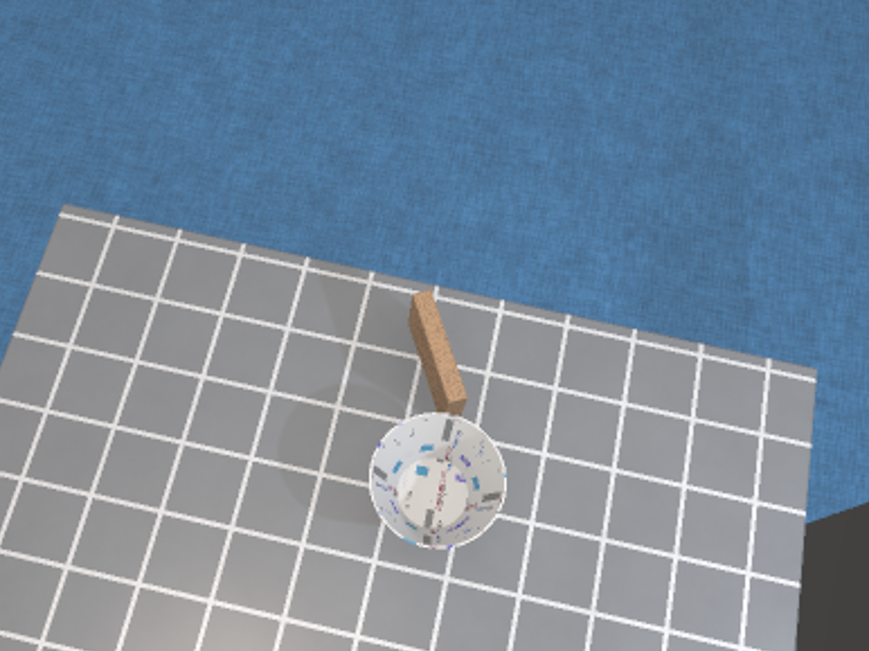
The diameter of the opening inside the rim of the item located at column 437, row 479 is 9 cm.
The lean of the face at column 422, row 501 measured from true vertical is 90°.
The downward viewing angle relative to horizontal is 68°.
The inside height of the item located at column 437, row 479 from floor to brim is 5 cm.
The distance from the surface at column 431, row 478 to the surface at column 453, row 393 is 8 cm.
